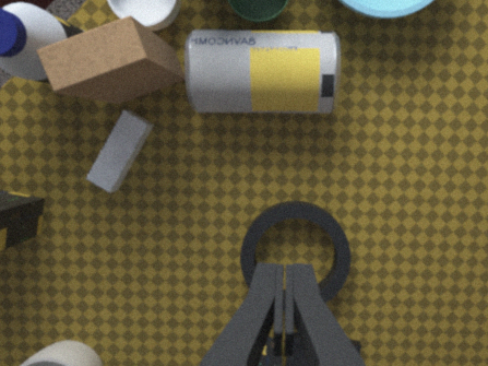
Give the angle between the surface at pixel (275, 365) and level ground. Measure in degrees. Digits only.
90
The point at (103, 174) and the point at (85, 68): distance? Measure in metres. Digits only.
0.138
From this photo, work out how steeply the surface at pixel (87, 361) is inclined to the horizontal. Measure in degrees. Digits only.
85
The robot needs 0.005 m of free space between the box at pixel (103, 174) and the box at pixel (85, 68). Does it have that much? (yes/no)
Yes.
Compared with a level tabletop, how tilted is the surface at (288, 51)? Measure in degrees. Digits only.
22
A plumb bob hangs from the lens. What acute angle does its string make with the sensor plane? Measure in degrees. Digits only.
83
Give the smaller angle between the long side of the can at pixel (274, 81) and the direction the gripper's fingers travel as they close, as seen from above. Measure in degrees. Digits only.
1
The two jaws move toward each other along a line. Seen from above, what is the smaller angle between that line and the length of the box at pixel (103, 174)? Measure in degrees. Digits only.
60
